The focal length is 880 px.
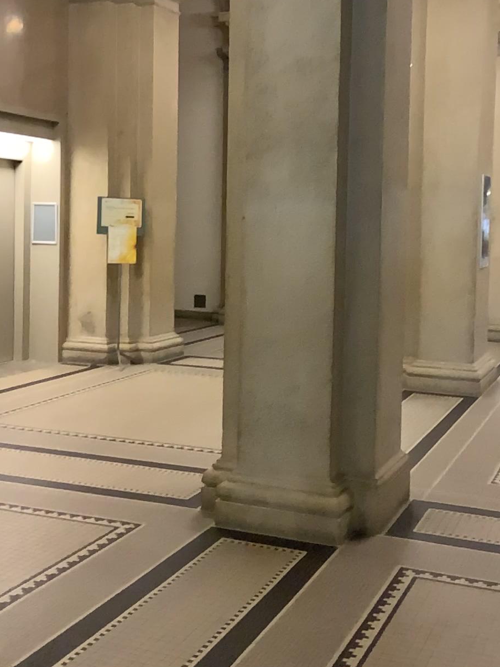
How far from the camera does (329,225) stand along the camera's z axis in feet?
14.5

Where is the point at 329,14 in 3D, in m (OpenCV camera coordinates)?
(0.39, -1.60, 4.28)

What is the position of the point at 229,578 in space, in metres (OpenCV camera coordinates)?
(-0.09, 1.07, 4.03)

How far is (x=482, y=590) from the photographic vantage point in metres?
3.89

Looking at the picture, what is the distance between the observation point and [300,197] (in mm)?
4454

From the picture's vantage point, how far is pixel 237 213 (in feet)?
15.3

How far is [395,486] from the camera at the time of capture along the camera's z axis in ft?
15.9

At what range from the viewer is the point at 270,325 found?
4629 mm

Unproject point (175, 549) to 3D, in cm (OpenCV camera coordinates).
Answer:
(-35, 102, 436)

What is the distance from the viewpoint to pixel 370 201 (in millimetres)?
4464

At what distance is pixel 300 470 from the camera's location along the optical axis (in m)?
4.63

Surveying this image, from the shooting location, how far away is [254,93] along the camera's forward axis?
451 centimetres

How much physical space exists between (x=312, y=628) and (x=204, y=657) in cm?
46
